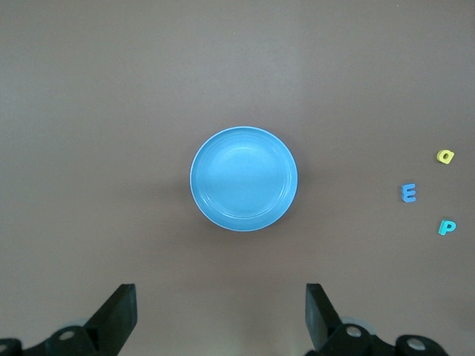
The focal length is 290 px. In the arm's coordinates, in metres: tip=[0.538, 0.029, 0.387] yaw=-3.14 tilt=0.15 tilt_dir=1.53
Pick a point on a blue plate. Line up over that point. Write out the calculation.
Blue plate: pixel (243, 174)
Where the gripper would land: (235, 165)
Gap right in the image ≈ 0.014 m
Gap up in the image ≈ -0.018 m
Image right, in the arm's axes = (cos(yaw), sin(yaw)) = (cos(-3.14), sin(-3.14)) = (-1.000, -0.002)
Image up, in the arm's axes = (-sin(yaw), cos(yaw)) = (0.002, -1.000)
Move = gap right · image right + gap up · image up = 0.014 · (-1.000, -0.002) + (-0.018) · (0.002, -1.000) = (-0.014, 0.018) m
New position = tip + move = (0.538, 0.029) + (-0.014, 0.018) = (0.524, 0.047) m
Distance to move = √((-0.014)² + 0.018²) = 0.023 m
Lined up before the move (within 0.02 m)? 0.023 ≥ 0.02, so no
